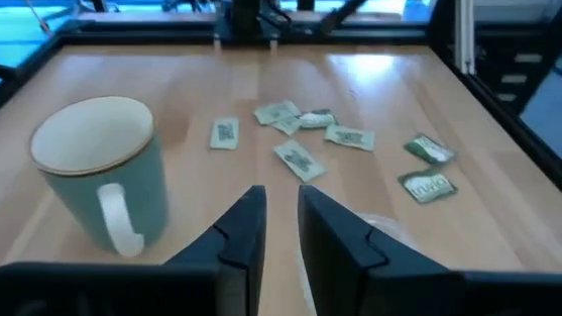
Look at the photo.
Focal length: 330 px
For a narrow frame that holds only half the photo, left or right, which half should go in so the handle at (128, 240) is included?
left

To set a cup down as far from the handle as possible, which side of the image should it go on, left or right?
right

